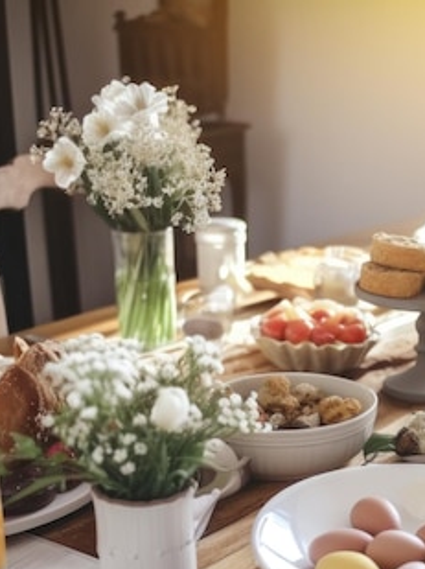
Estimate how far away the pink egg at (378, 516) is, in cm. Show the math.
Endpoints: (349, 517), (399, 517)
Actual span ≈ 5.3 cm
Span in pixels = 399 - 349 = 50 px
Focal length ≈ 990 px
Depth = focal length · actual span / span in pixels = 990 · 5.3 / 50 = 104.9 cm
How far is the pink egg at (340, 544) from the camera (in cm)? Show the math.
Endpoints: (308, 552), (372, 536)
Actual span ≈ 6.6 cm
Span in pixels = √((372 - 308)² + (552 - 536)²) = 66 px
Depth = focal length · actual span / span in pixels = 990 · 6.6 / 66 = 99.0 cm
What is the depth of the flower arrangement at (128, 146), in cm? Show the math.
Endpoints: (32, 155), (213, 156)
Actual span ≈ 27.5 cm
Span in pixels = √((213 - 32)² + (156 - 155)²) = 181 px
Depth = focal length · actual span / span in pixels = 990 · 27.5 / 181 = 150.4 cm
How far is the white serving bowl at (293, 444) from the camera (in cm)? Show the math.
Endpoints: (227, 439), (369, 438)
Actual span ≈ 17.8 cm
Span in pixels = √((369 - 227)² + (439 - 438)²) = 142 px
Depth = focal length · actual span / span in pixels = 990 · 17.8 / 142 = 124.1 cm
